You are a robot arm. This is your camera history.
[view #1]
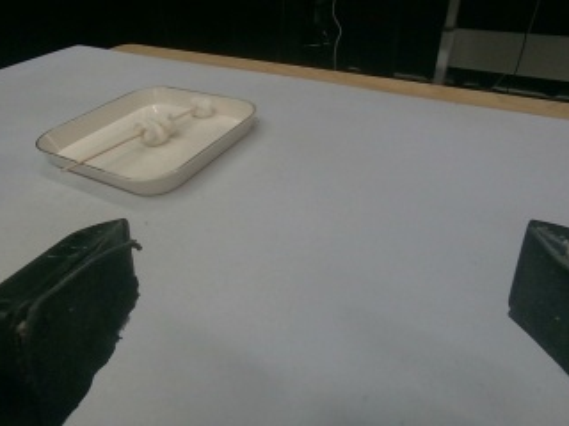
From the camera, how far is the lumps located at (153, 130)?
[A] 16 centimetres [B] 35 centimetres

B

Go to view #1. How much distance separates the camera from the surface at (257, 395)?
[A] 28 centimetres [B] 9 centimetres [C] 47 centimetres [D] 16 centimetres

D

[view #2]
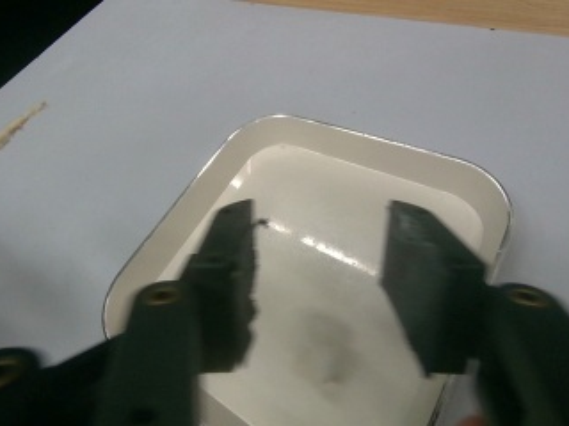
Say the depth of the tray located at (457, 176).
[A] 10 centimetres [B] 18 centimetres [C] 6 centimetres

B

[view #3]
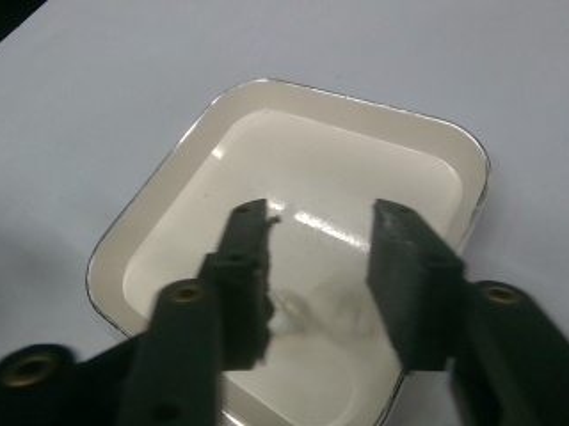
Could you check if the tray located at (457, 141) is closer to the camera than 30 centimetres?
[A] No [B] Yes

B

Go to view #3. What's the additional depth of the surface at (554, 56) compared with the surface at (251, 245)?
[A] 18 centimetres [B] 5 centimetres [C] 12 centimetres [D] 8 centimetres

C

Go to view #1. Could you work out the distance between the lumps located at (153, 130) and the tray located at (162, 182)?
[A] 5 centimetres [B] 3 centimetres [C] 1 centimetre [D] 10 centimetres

D

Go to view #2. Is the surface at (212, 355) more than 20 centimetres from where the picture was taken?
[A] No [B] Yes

A

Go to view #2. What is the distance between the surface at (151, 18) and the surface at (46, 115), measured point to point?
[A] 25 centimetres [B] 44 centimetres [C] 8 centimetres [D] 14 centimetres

D

